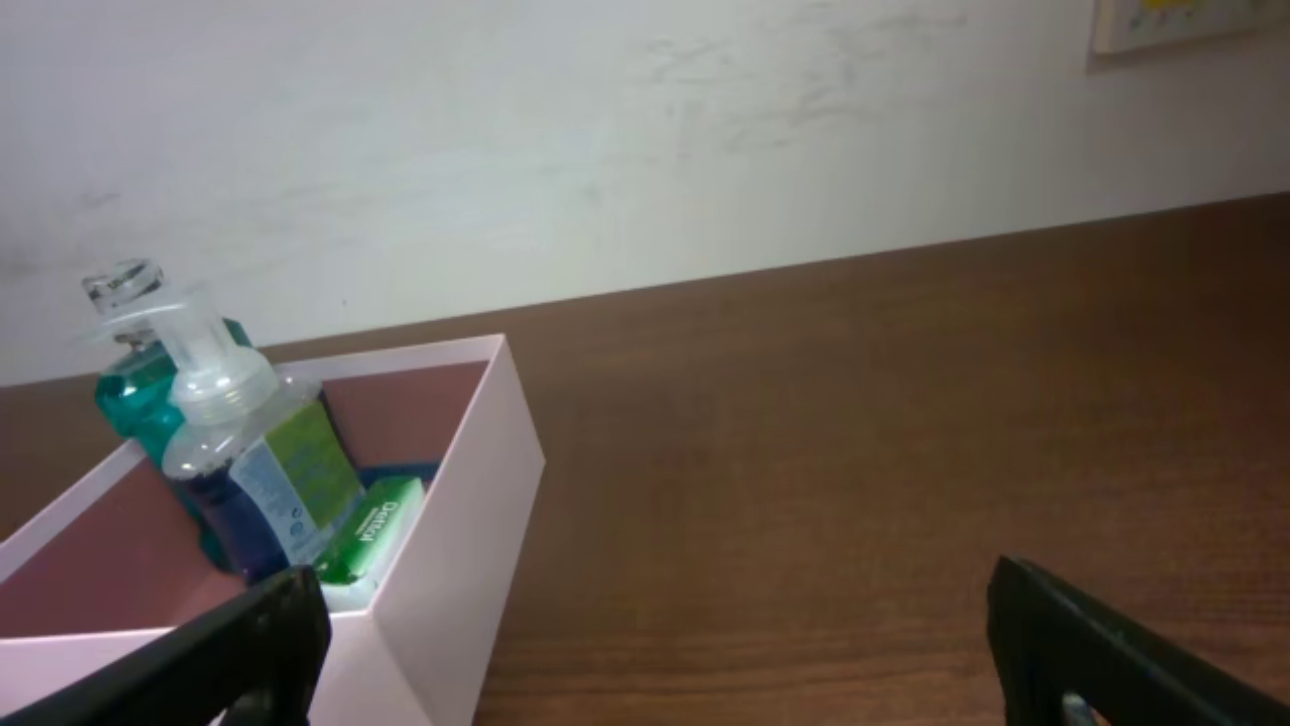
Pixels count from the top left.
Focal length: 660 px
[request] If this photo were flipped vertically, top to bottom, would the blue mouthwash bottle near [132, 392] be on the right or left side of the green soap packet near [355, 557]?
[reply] Left.
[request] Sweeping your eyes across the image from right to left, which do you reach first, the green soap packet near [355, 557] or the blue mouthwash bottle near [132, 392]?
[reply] The green soap packet.
